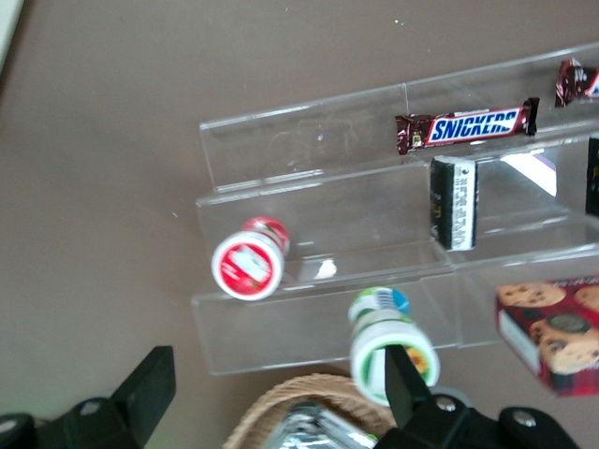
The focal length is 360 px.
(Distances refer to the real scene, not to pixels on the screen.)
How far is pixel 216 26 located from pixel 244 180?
17.7 cm

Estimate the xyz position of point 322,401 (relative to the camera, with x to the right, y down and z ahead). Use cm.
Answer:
(2.5, 23.4, 47.4)

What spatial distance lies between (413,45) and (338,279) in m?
0.276

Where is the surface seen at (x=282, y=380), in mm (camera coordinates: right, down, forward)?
(-30, 218, 505)

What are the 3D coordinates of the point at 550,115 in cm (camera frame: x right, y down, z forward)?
(27.8, -12.4, 40.3)

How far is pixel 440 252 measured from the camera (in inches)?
13.27

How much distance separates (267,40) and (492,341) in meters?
0.387

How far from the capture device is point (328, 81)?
413 mm

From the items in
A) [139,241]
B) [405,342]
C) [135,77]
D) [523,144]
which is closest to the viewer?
[405,342]

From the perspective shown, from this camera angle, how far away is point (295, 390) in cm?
46.0

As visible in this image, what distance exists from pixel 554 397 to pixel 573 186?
0.291 metres

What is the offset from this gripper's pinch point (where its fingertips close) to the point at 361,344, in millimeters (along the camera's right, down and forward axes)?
(48, 26, 84)

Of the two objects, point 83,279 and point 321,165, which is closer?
point 321,165

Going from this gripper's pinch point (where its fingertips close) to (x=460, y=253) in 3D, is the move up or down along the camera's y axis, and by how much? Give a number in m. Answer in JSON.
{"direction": "up", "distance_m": 0.028}

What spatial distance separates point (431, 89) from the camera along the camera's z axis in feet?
1.335

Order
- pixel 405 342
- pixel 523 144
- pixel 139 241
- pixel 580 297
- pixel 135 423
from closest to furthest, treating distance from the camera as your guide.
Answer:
pixel 135 423 → pixel 405 342 → pixel 580 297 → pixel 523 144 → pixel 139 241

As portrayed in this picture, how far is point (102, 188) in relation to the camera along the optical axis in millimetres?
461

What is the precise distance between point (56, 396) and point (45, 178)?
331mm

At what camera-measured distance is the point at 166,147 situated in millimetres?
444

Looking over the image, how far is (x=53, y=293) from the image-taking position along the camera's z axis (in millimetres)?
501

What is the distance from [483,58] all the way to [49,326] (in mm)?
666

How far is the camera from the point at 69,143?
1.480 feet

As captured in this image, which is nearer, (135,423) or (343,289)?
(135,423)

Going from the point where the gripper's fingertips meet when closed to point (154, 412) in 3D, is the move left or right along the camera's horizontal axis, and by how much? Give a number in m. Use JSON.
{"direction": "left", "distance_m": 0.040}

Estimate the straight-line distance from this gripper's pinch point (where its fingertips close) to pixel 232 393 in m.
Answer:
0.418

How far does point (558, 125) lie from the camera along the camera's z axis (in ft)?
1.324
